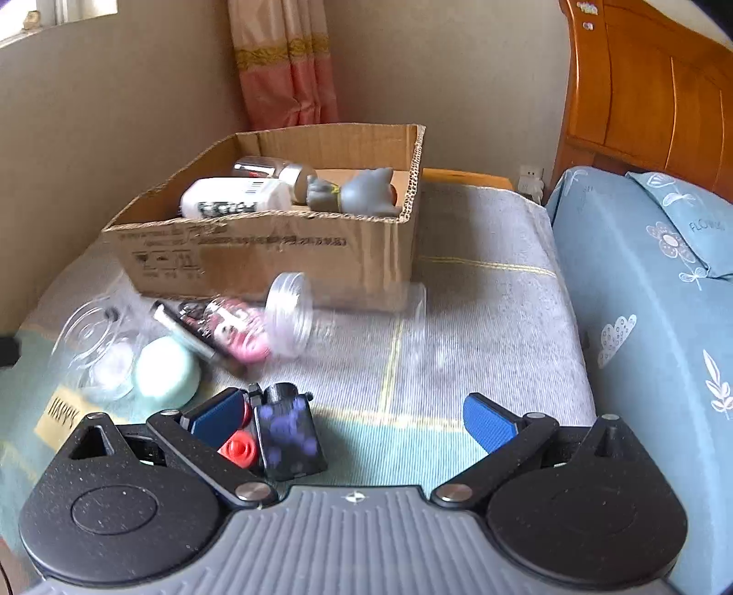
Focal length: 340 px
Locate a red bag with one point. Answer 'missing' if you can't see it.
missing
